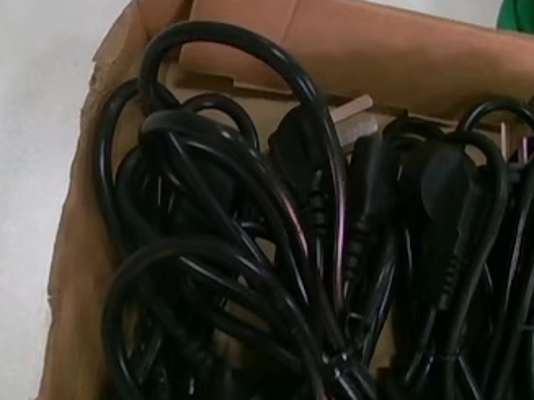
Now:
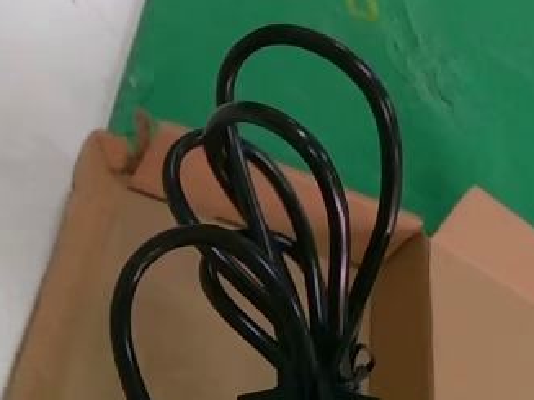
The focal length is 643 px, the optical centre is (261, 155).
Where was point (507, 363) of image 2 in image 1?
out of view
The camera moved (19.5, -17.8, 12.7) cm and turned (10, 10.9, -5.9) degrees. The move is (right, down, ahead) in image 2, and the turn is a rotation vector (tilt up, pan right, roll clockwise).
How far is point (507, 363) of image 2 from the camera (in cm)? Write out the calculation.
Same point in image 1: out of view, so can't triangulate
Depth by eye ≈ 40.0 cm
